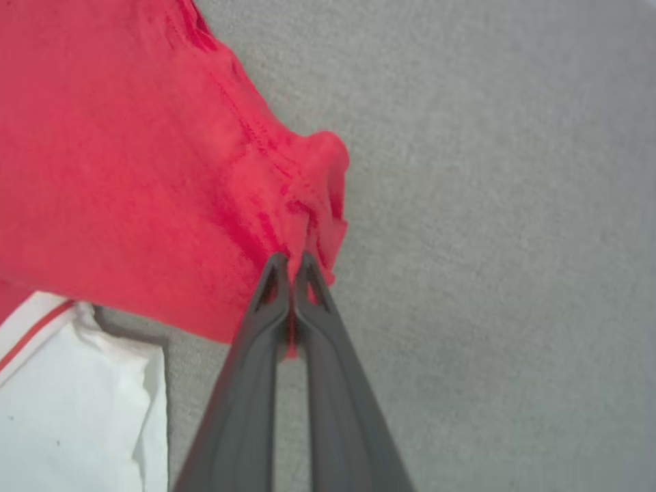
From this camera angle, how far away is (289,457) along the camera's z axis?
0.578 ft

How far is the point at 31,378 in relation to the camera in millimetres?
149

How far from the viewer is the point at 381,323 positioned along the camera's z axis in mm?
190

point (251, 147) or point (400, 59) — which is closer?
point (251, 147)

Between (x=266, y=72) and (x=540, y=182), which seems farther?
(x=540, y=182)

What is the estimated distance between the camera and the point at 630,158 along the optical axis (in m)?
0.247

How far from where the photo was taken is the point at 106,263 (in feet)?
0.487

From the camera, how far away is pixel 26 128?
14.2 cm

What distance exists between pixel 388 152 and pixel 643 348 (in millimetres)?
217

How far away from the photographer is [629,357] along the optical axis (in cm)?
23.2

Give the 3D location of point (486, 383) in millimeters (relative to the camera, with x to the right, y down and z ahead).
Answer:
(91, 79, 204)

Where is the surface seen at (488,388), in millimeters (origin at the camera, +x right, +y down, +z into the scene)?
(93, 83, 204)

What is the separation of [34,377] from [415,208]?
0.221 m

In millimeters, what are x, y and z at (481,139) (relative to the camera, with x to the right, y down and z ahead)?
(92, -65, 212)

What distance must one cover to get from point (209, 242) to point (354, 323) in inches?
3.51

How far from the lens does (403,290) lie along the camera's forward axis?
19.4 centimetres

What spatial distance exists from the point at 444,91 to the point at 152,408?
24.3cm

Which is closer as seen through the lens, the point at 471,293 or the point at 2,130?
the point at 2,130

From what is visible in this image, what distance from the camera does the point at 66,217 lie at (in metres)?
0.145

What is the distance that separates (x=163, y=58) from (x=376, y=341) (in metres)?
0.185

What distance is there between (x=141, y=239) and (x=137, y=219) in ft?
0.034
